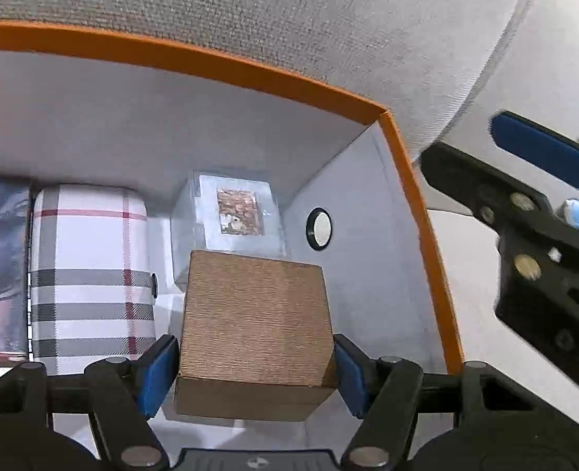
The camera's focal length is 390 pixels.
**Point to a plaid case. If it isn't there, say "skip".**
(x=91, y=273)

